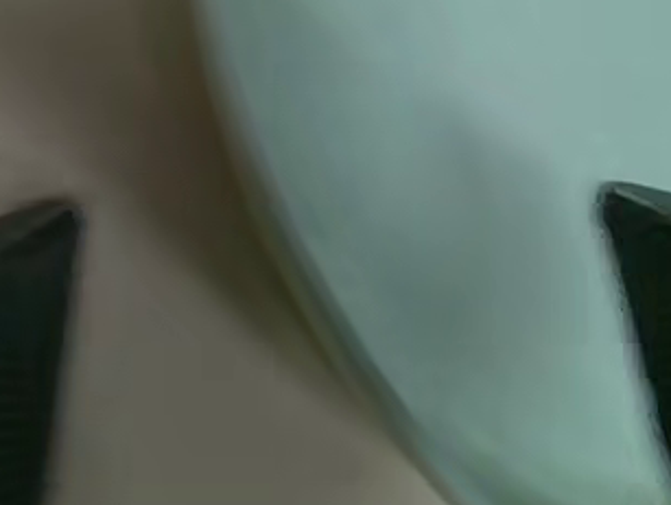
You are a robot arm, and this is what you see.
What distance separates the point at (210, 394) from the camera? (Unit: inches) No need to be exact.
Somewhere near 4 in.
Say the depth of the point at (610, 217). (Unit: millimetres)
102 mm from the camera.
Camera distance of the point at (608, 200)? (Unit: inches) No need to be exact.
It's 4 in away.
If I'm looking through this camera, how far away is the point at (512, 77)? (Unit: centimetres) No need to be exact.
The camera is 14 cm from the point at (512, 77).
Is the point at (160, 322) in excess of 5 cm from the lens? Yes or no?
yes
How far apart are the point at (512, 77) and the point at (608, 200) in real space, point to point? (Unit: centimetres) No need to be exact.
Just about 4 cm.
